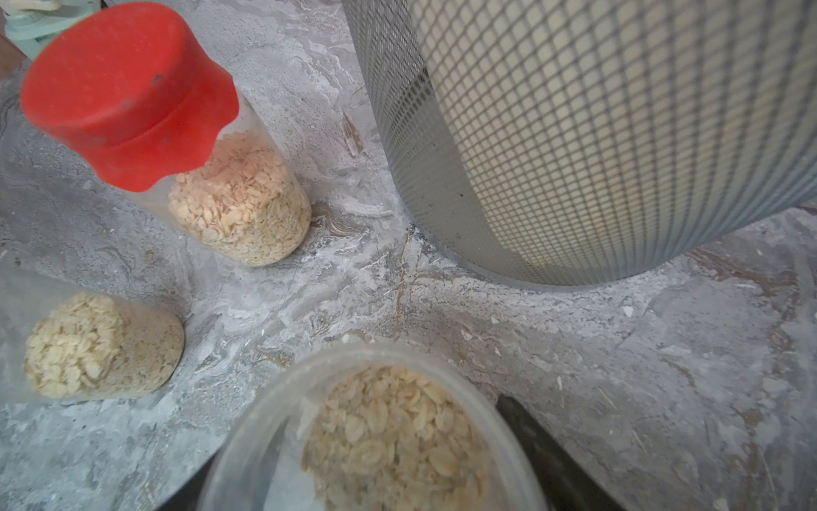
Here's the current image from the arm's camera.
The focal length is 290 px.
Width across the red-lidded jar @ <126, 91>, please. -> 2.6 inches
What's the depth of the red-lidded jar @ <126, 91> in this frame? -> 3.9 inches
